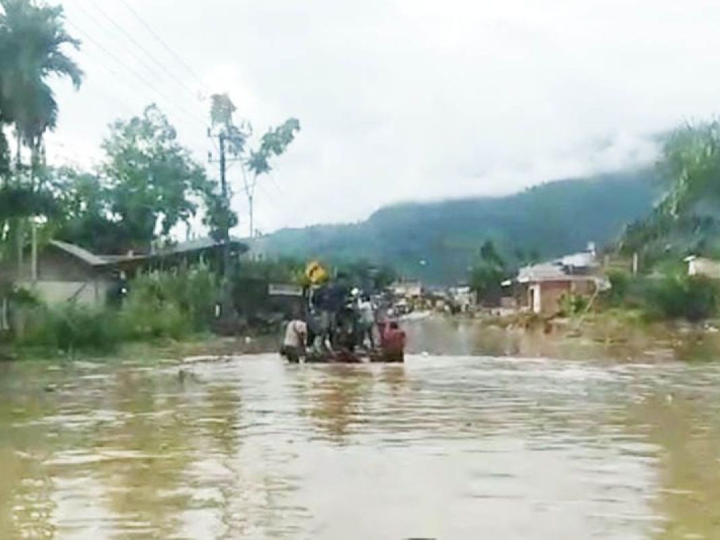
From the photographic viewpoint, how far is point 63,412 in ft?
50.7

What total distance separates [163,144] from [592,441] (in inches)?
981

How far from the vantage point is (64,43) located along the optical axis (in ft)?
90.3

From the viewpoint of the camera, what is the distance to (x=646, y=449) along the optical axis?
11670 millimetres

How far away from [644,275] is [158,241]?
1215 cm

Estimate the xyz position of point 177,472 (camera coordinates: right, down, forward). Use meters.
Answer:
(-1.19, 1.31, 10.02)

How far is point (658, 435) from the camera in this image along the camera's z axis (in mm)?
12833

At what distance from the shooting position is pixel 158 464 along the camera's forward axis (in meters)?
10.5

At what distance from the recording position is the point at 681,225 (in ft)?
101

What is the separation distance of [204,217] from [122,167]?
2267 millimetres

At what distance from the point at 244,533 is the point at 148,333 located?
2416 cm

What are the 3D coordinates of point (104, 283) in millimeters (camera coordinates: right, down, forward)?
(-5725, 295, 34631)

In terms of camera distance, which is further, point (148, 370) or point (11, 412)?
point (148, 370)

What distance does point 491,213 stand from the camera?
33028 mm

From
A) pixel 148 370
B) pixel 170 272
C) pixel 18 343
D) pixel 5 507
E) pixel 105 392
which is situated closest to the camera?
pixel 5 507

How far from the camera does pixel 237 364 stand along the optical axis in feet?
81.5

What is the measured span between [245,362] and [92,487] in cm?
1639

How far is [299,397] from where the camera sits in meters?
17.0

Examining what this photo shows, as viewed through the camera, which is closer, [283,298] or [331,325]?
[331,325]

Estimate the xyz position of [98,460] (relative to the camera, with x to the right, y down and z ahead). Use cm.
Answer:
(-183, 133, 1080)

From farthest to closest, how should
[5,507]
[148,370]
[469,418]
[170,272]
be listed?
[170,272]
[148,370]
[469,418]
[5,507]

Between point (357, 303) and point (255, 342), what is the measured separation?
8800 millimetres

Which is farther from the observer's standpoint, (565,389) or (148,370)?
(148,370)
